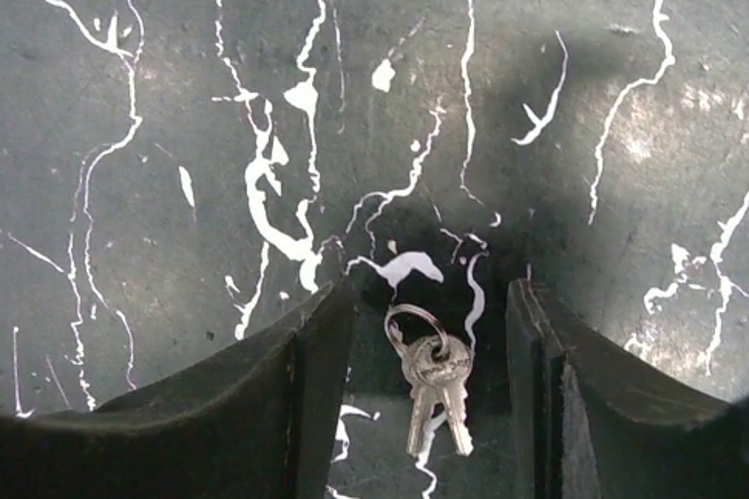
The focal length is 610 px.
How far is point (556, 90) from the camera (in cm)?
14.4
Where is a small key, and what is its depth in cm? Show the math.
Pixel: (437, 370)
Endpoints: (411, 395), (465, 395)
Apparent size = 465 − 411 = 54 px
Real size ≈ 1.4 cm
Depth = focal length × real size ÷ apparent size = 610 × 1.4 ÷ 54 = 15.8 cm
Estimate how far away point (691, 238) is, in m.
0.146
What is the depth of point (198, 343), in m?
0.165
